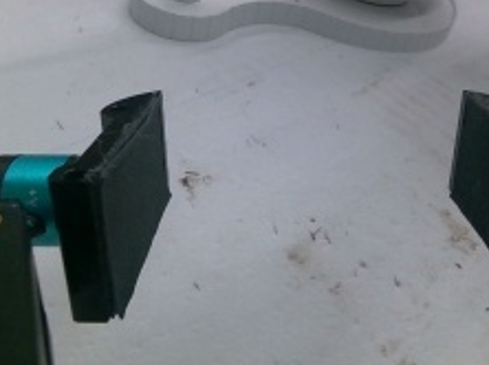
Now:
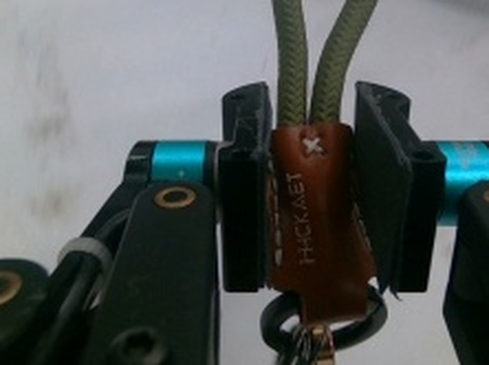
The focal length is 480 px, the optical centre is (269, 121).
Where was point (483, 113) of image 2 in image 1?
[404, 164]
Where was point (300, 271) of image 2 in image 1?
moved
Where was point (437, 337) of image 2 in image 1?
out of view
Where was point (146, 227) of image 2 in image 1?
on the gripper
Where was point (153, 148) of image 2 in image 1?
on the gripper
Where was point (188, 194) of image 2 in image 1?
on the gripper
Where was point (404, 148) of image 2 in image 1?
on the gripper
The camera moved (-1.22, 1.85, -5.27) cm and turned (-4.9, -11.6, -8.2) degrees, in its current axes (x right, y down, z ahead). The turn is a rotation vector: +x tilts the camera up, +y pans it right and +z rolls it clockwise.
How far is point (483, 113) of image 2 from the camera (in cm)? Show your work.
Same point in image 1: (404, 164)
Lens distortion: small
With the camera's turn undone = (404, 164) rotated by (4.9, 11.6, 8.2) degrees = (510, 152)
Shift in y = 152 − 113 = 39 px
Pixels from centre = 152 − 121 = 31 px
Depth = (focal length × move down − pixels from centre × move ahead) ÷ shift = (480 × 1.85 − 31 × (-5.27)) ÷ 39 = (888 − (-163.37)) ÷ 39 = 1051.37 ÷ 39 = 27.0 cm
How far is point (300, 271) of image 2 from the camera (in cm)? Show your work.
Same point in image 1: it moved, so can't triangulate
Depth ≈ 9.4 cm
